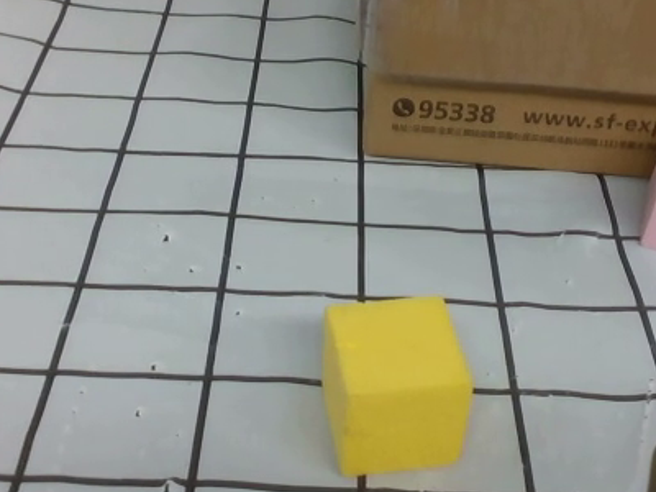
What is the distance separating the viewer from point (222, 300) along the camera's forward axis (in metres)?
0.36

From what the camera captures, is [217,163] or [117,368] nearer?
[117,368]

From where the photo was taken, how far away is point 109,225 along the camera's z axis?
0.39 meters

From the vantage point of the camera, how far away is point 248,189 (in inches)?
16.08

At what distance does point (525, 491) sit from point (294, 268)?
12.3cm

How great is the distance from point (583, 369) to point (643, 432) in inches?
1.17

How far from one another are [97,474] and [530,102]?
0.22 metres

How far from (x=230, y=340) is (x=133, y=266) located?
53mm

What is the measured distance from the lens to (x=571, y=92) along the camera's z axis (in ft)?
1.28

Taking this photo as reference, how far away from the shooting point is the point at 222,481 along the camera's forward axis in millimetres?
296

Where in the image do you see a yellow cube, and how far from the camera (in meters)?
(394, 382), 0.279 meters

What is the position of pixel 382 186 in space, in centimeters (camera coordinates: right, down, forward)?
(2.3, -2.5, 41.3)

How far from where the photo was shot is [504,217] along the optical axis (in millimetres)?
400

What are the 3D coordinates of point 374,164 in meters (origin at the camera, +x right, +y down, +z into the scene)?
(0.020, -0.035, 0.425)

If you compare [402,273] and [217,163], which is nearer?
[402,273]

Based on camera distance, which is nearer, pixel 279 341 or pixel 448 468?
pixel 448 468

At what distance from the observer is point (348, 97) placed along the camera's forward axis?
467mm

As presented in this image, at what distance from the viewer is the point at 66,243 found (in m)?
0.38
